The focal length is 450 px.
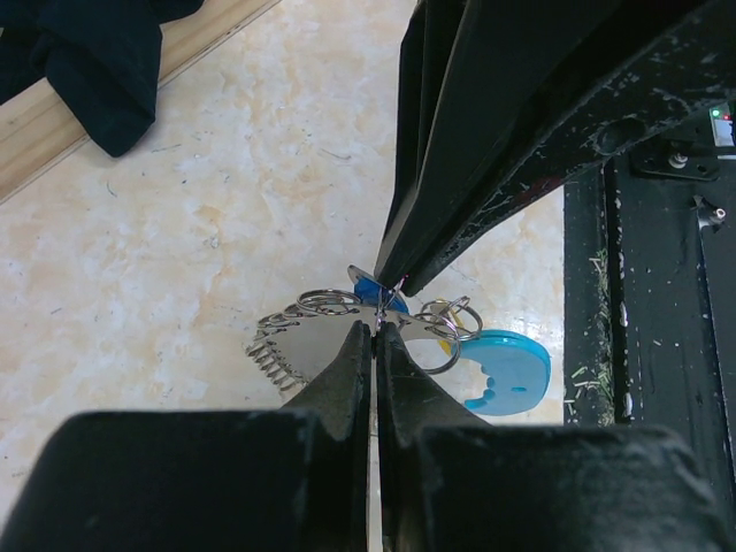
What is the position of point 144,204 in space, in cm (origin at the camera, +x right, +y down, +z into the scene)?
(-18.1, -5.7, 35.2)

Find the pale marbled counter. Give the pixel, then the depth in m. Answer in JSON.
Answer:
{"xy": [194, 196], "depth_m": 0.355}

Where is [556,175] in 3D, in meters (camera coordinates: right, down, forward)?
(0.040, -0.022, 0.097)

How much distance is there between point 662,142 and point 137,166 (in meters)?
0.43

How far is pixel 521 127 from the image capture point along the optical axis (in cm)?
9.1

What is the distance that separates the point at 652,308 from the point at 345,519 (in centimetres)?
33.3

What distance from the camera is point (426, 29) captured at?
0.381 ft

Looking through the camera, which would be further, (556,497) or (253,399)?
(253,399)

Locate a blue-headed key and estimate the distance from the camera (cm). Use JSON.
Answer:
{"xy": [365, 293], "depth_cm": 16.0}

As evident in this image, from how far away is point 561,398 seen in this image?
299 mm

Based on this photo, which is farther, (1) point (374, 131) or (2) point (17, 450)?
(1) point (374, 131)

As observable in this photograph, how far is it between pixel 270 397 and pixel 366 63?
0.30 meters

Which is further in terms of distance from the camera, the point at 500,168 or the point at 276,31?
the point at 276,31

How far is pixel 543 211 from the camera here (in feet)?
1.16

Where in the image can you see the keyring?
(273,354)

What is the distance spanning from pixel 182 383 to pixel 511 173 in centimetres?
27.3

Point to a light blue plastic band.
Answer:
(506, 374)

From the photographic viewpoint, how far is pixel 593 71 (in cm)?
7.5

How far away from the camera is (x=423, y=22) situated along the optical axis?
12.3 centimetres

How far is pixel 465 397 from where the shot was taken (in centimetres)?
29.9

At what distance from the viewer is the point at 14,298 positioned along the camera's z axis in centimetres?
32.0
